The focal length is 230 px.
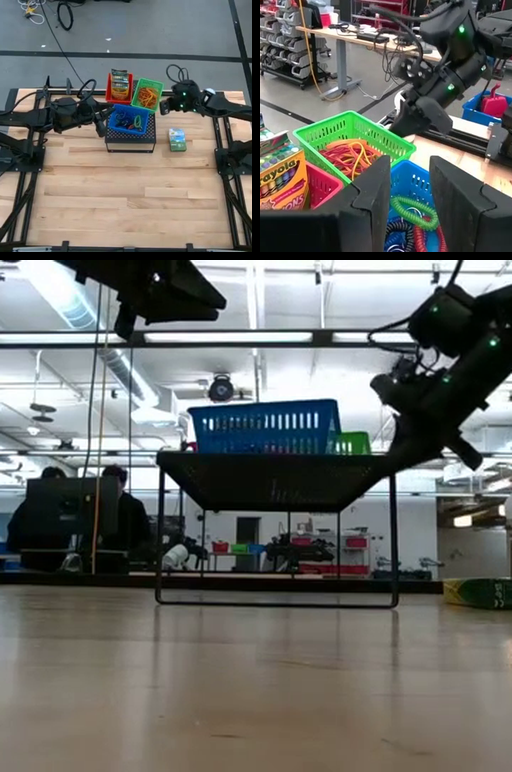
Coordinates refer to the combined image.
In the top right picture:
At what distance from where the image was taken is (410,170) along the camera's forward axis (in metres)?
0.291

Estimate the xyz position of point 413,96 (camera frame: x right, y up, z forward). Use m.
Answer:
(0.044, 0.047, 0.360)

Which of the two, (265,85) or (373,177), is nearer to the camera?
(373,177)

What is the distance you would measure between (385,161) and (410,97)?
0.274 meters

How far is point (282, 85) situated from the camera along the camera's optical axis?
297.3 centimetres

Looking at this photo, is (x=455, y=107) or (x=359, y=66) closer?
(x=455, y=107)

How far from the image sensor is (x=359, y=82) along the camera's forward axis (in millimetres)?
3190

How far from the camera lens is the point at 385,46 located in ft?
6.277

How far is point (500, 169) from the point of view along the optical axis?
0.581m

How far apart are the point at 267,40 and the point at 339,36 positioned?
1.260 m

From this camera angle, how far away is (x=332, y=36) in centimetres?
218.9

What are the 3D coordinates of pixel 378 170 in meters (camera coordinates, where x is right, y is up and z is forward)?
(-0.003, -0.017, 0.087)

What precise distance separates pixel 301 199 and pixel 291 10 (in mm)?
2693

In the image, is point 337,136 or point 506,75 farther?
point 506,75

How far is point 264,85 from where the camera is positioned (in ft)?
9.706

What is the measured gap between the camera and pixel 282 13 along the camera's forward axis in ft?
8.326

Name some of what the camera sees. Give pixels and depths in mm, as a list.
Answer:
- green basket [348,131]: 387 mm

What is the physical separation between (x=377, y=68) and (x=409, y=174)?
3.668 m
